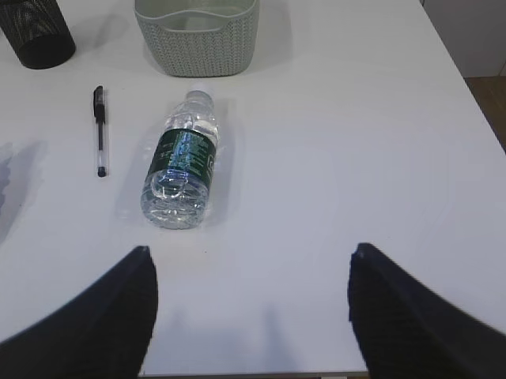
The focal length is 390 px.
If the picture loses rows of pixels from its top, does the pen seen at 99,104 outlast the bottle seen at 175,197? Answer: no
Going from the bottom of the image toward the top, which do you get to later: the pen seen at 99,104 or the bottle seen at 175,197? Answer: the pen
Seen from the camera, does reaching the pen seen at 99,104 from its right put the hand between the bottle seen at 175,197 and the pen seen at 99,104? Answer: yes
